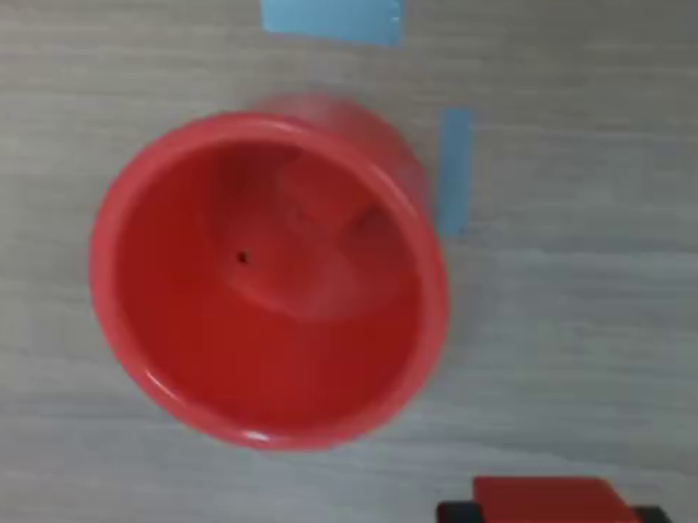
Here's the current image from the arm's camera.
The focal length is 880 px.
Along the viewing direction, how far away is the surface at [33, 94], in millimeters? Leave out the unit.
301
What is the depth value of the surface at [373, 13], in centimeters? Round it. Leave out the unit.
27
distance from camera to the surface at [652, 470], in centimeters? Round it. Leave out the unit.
32
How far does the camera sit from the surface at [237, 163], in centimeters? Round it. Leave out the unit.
29
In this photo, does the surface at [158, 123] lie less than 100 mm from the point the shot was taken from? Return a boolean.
False
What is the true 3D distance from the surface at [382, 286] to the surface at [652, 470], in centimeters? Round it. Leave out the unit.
12
